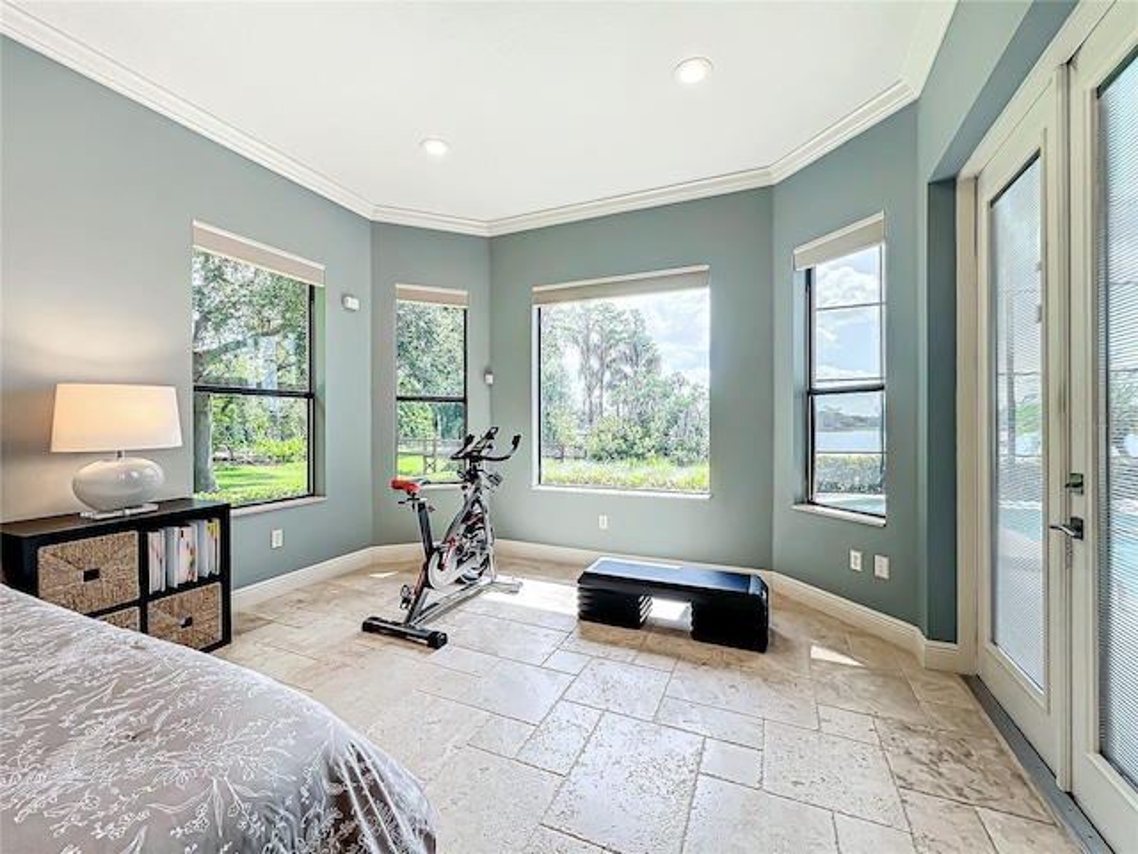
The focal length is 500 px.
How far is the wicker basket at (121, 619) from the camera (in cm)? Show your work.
Edge pixels: (97, 618), (140, 617)
True span ≈ 19.9 cm
Span in pixels = √((140 - 97)² + (618 - 617)²) = 43 px
Distance from the camera = focal length × true span / span in pixels = 500 × 19.9 / 43 = 231.4 cm
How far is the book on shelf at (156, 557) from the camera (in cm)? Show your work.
Edge pixels: (156, 530), (158, 591)
True span ≈ 29.5 cm
Span in pixels = √((158 - 156)² + (591 - 530)²) = 61 px
Distance from the camera = focal length × true span / span in pixels = 500 × 29.5 / 61 = 241.8 cm
